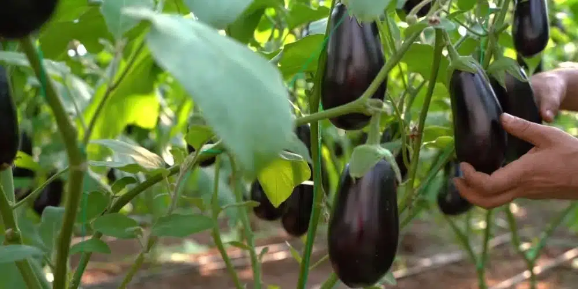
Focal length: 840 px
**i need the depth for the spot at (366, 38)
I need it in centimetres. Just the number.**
113.4

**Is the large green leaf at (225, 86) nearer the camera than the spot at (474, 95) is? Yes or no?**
Yes

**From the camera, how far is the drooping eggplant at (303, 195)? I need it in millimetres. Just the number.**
1417

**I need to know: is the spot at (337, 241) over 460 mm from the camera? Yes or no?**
Yes

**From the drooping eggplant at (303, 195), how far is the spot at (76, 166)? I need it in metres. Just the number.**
0.589

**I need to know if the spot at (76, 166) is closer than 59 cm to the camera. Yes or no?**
No

